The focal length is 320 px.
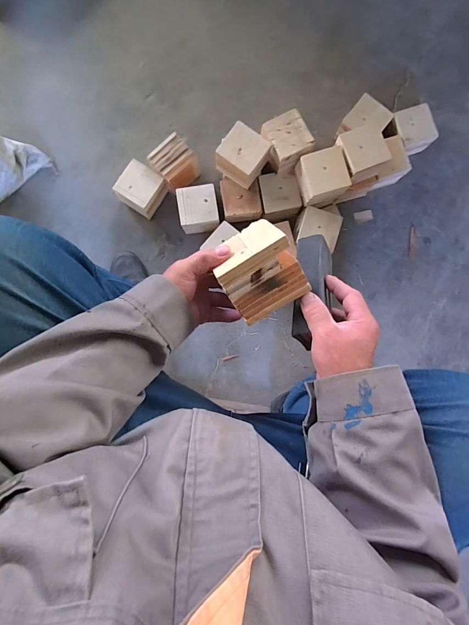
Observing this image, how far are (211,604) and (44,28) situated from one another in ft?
4.382

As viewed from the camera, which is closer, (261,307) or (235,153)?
(261,307)

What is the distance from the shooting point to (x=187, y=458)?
25.2cm

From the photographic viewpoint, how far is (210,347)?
814 millimetres

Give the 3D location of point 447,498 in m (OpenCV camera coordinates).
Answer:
(0.233, 0.203, 0.345)

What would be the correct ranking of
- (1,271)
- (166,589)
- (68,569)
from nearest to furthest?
(68,569)
(166,589)
(1,271)

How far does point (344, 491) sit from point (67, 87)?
3.771ft

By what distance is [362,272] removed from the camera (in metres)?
0.829

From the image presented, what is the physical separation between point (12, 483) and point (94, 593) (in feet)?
0.248

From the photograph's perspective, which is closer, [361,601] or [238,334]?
[361,601]

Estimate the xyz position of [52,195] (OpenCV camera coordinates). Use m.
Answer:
(-0.487, -0.314, 0.848)

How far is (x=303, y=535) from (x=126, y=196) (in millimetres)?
769

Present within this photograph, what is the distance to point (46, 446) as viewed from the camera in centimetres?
26.2

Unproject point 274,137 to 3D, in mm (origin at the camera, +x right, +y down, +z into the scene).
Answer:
(89, -391, 703)

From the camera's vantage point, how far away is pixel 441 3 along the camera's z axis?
90.2 cm

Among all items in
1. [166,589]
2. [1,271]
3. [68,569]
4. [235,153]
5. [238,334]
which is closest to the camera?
[68,569]

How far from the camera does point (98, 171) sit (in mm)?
863

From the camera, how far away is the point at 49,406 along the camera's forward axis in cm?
28.6

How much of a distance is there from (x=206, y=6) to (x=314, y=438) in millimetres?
1157

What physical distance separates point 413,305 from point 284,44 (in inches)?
30.71

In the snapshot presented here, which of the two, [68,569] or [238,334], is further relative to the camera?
[238,334]

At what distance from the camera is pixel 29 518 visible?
0.555 feet

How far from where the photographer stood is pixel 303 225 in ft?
2.504
